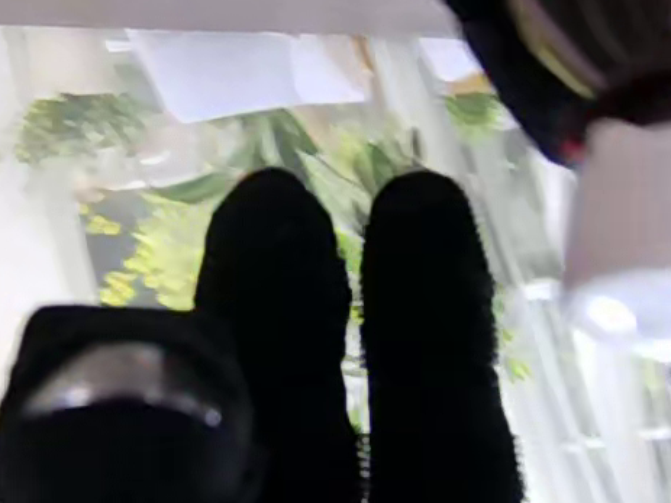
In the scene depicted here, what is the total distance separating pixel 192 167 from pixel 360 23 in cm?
24.1

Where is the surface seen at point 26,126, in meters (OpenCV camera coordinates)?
(-0.202, -0.082, 0.500)

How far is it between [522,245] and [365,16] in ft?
1.49

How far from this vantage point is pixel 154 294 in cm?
56.7

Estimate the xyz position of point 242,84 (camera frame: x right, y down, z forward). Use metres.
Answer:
(-0.079, -0.138, 0.664)

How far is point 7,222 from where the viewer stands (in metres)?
0.48

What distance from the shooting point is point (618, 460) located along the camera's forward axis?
1141 millimetres

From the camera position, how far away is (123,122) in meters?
0.56

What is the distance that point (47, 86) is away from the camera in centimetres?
51.4

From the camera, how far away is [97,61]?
547mm

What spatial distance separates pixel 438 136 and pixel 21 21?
1.836 feet

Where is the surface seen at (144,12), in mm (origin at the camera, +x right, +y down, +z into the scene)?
(-134, -166, 546)

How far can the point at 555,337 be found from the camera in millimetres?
1056

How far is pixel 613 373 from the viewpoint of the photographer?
1172 mm

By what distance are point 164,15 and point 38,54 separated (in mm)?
99

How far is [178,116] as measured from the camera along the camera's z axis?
602 mm
